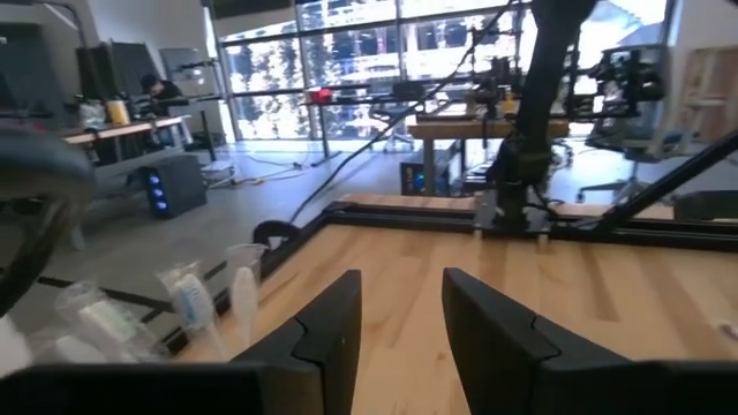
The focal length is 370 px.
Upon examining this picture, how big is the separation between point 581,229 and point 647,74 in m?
1.727

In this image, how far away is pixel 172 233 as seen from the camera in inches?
125.38

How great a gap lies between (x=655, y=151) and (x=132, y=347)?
9.845 feet

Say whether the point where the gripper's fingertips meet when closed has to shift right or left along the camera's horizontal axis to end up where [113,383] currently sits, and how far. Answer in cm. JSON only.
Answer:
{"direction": "left", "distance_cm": 3.4}

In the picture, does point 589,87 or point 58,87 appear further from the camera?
point 58,87

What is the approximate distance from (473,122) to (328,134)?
3.386 m

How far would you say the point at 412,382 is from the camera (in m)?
0.377

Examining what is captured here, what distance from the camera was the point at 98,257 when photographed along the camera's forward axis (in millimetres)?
2840

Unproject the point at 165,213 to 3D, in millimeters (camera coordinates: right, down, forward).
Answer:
(-1948, 26, 3512)

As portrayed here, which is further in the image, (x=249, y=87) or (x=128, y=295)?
(x=249, y=87)

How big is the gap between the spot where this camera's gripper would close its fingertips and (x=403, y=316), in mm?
389

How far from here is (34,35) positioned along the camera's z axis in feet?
13.310

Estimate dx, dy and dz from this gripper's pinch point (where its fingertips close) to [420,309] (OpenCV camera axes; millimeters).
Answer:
(54, 110, 380)

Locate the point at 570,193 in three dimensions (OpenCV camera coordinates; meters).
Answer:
(1.625, -0.147, 3.036)

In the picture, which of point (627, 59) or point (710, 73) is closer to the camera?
point (627, 59)

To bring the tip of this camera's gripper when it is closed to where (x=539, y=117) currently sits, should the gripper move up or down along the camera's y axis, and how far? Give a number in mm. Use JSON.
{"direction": "up", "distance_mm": 161}

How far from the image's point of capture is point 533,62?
0.528m

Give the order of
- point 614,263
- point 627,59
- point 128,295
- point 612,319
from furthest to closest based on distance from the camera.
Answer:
point 128,295 > point 627,59 > point 614,263 > point 612,319

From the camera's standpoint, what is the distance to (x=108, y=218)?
366.7 cm

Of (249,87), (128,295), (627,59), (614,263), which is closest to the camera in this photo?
(614,263)

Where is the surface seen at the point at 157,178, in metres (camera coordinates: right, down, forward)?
(-1.951, -0.300, 3.382)

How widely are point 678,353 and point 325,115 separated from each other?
4922mm

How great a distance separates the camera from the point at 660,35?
3675mm

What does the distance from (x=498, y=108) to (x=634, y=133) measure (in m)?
1.201

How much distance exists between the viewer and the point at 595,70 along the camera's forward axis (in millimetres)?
2304

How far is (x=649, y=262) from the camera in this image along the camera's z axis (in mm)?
545

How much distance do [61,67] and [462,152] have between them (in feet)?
15.056
